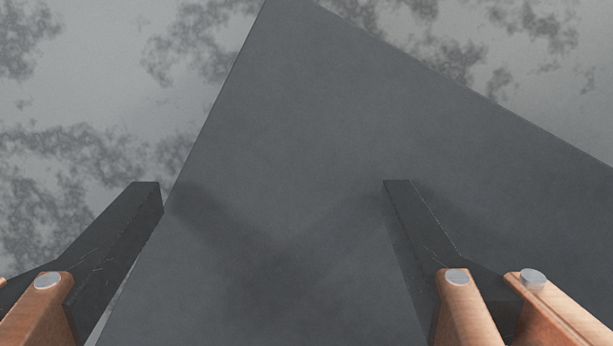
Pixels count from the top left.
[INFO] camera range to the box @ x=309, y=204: 5 inches
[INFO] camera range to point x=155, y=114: 7 inches
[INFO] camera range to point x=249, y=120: 5 inches
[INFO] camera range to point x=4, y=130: 8 inches
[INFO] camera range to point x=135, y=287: 6 inches
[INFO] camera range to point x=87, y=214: 8 inches
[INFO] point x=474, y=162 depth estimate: 5 inches
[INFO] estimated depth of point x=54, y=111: 7 inches
